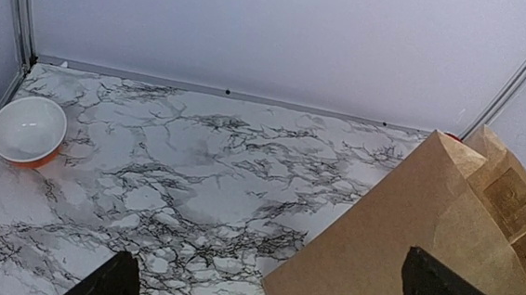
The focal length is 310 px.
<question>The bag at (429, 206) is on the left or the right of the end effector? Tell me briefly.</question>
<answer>Right, that's it.</answer>
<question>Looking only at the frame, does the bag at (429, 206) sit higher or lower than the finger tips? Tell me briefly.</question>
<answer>The bag at (429, 206) is higher in the frame.</answer>
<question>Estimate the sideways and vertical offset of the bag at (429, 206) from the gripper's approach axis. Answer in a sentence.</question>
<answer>It's 0.109 metres right and 0.050 metres down.</answer>
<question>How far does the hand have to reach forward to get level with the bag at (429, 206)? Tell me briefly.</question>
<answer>Roughly 0.079 metres ahead of the tips.</answer>
